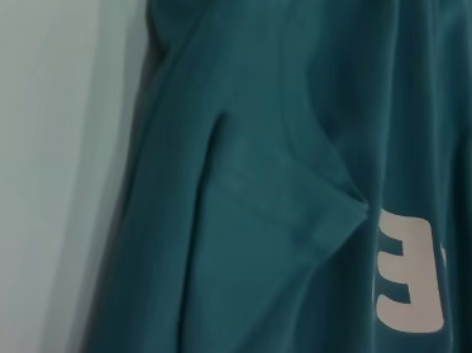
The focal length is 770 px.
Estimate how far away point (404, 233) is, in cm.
35.1
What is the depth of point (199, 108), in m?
0.212
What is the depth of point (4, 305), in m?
0.172
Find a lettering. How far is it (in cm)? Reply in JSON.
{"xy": [408, 277], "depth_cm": 34.3}
